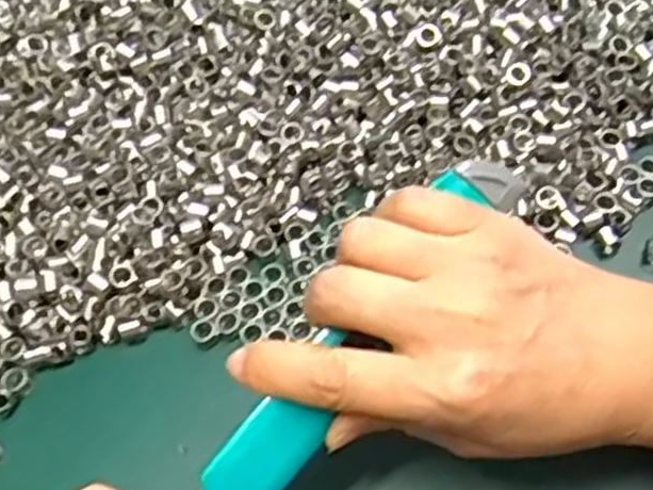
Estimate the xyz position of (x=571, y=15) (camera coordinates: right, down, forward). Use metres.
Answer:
(0.119, -0.111, 0.401)

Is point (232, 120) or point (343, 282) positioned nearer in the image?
point (343, 282)

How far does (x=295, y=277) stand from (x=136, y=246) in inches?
2.72

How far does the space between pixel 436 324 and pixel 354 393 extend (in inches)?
1.32

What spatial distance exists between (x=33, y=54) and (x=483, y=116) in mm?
212

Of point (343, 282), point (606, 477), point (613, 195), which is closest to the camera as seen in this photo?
point (343, 282)

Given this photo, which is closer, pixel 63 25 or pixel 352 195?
pixel 352 195

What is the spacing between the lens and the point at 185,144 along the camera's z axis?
39.0cm

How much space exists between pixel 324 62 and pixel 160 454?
19.0 cm

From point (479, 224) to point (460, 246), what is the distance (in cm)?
1.2

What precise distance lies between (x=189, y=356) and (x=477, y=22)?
0.659 feet

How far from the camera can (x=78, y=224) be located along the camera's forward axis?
0.379 meters

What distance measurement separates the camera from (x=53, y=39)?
1.359ft

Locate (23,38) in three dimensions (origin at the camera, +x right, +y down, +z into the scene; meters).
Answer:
(-0.141, -0.097, 0.416)

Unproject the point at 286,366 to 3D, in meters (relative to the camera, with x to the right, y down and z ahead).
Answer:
(-0.012, 0.038, 0.269)

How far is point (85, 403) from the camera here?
1.175 ft

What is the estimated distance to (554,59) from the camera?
15.22 inches

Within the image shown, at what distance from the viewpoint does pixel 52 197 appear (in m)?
0.383

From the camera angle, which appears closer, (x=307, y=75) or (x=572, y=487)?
(x=572, y=487)

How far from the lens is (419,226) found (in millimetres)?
270

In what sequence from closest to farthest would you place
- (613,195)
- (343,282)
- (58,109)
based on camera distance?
(343,282) → (613,195) → (58,109)

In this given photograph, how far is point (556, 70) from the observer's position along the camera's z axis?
0.386 metres

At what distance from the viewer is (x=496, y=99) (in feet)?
1.231
